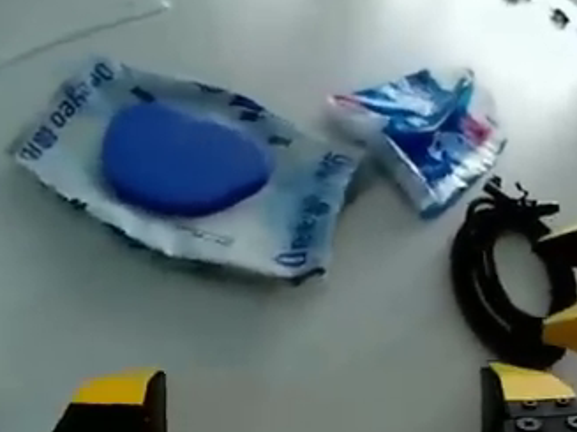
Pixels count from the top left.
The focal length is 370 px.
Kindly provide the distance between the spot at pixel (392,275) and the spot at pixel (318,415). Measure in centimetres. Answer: 8.5
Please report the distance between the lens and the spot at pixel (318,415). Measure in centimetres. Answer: 15.1
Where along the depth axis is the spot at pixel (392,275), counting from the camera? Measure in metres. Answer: 0.197
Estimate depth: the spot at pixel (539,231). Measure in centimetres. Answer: 21.9
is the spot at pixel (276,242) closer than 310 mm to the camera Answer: yes
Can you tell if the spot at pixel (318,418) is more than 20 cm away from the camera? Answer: no
